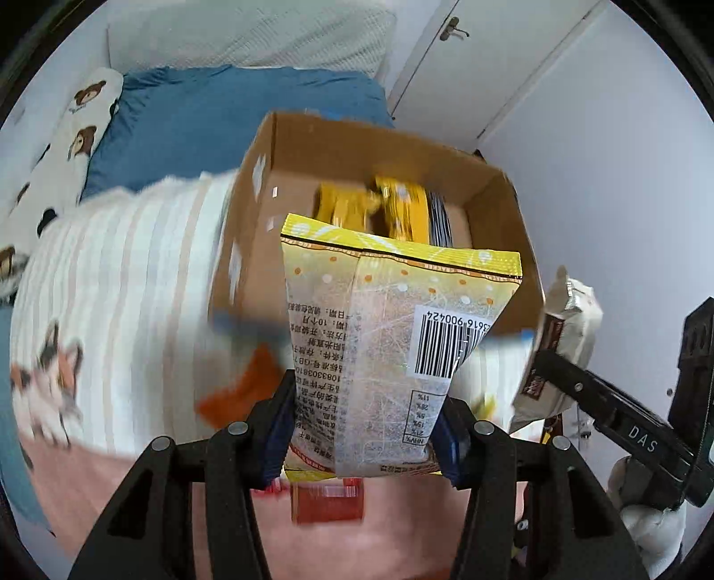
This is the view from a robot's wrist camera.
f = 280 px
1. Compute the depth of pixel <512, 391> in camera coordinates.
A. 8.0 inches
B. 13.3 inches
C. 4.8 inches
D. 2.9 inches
B. 13.3 inches
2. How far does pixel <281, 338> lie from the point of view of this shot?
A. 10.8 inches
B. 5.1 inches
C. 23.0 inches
A. 10.8 inches
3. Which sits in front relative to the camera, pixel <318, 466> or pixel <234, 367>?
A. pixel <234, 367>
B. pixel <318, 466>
B. pixel <318, 466>
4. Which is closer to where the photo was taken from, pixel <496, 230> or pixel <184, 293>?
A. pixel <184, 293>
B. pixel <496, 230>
A. pixel <184, 293>
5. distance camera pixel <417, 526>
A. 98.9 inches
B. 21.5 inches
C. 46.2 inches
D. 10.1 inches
D. 10.1 inches
